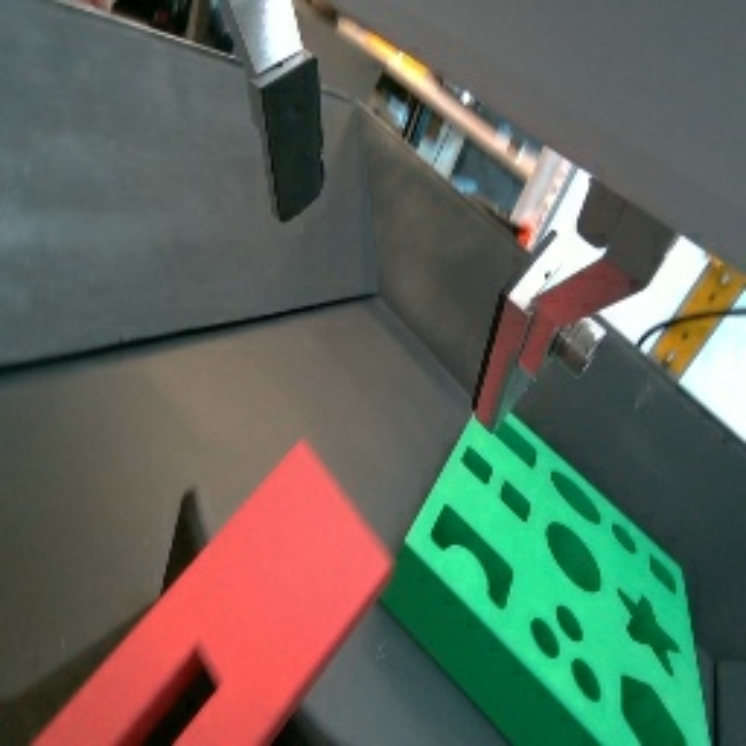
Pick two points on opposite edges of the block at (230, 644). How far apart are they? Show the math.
Physical size ≈ 6.4 cm
Edge pixels: (170, 591), (295, 701)
Apparent size = √((295 − 170)² + (701 − 591)²) = 167 px
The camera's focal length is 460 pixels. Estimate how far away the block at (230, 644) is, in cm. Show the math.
Depth = focal length × physical size / apparent size = 460 × 6.4 / 167 = 17.6 cm
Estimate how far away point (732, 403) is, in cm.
66.3
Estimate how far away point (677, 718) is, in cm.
31.6
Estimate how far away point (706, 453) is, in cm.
46.5
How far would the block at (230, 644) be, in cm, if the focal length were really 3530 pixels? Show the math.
Depth = focal length × physical size / apparent size = 3530 × 6.4 / 167 = 135.3 cm
